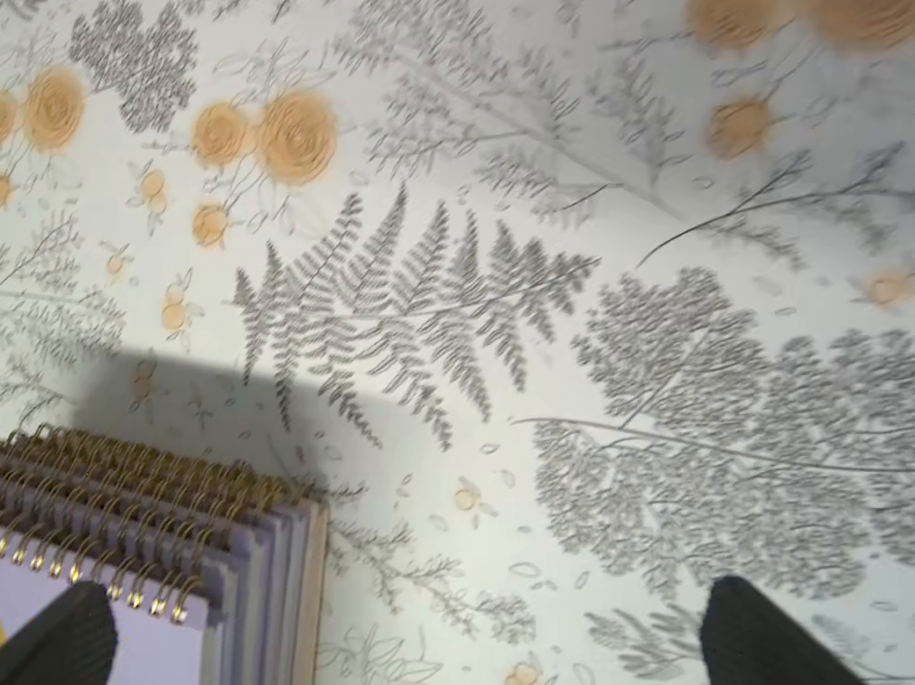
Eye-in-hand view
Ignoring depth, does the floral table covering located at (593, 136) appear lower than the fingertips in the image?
no

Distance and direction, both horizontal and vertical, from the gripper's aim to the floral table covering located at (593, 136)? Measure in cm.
7.0 cm to the right; 2.8 cm up

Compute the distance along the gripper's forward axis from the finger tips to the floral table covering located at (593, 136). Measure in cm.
roughly 16.1 cm

